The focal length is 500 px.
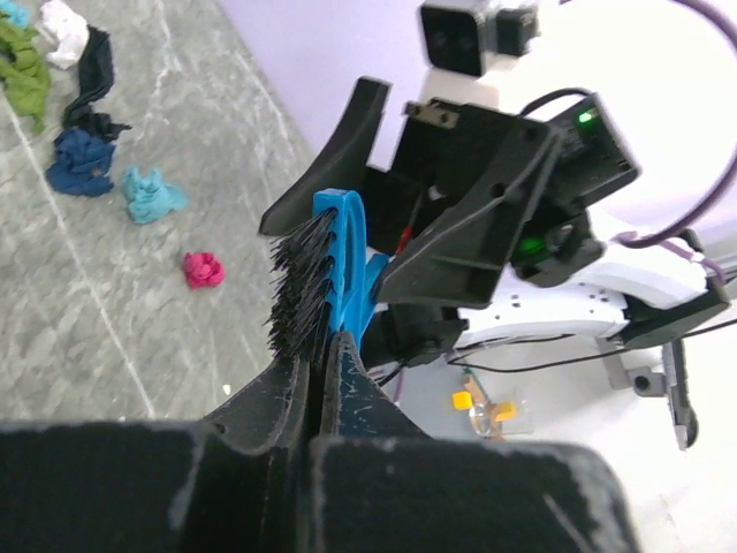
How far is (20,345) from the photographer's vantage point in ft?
0.950

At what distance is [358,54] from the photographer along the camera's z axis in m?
0.688

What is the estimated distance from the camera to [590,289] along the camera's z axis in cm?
55.5

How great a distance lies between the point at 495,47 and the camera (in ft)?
0.908

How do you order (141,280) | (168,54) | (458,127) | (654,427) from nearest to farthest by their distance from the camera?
(458,127) → (141,280) → (168,54) → (654,427)

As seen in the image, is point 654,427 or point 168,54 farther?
point 654,427

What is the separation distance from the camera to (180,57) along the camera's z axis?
53.4cm

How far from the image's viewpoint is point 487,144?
0.272 m

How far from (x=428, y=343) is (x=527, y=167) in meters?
0.307

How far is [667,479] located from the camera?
932mm

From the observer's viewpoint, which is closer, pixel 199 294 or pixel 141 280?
pixel 141 280

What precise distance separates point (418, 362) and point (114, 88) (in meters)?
0.403

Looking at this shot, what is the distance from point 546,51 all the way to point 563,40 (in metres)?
0.023

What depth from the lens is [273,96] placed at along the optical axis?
0.696m

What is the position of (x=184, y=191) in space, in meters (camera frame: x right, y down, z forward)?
(-0.175, -0.081, 0.465)

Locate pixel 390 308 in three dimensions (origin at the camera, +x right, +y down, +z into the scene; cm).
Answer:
(2.4, 3.5, 55.4)

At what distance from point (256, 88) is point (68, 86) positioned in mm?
302

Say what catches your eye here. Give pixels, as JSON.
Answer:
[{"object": "blue brush", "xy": [349, 259]}]
